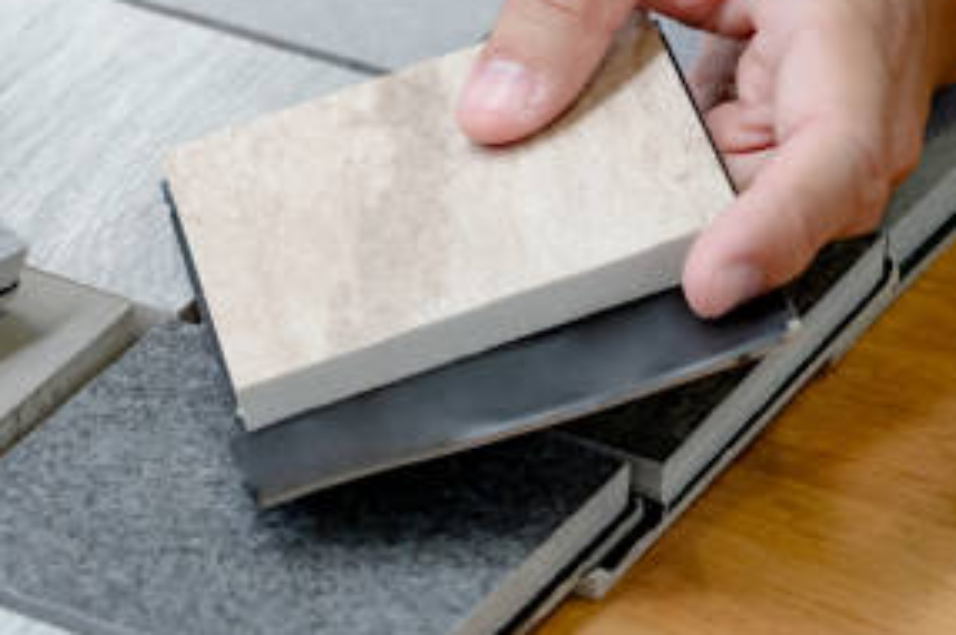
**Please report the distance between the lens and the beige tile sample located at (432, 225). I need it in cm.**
Around 61.0 centimeters.

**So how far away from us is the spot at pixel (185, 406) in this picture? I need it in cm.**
Around 62.7 centimeters.

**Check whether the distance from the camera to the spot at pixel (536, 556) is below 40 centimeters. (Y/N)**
N.

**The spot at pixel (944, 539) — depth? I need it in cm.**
Around 62.5 centimeters.

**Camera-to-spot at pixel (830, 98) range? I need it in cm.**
Around 63.1 centimeters.

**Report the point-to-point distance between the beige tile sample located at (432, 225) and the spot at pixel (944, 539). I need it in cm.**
Around 10.4 centimeters.

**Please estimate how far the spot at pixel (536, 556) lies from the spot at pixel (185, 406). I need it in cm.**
Around 6.8 centimeters.

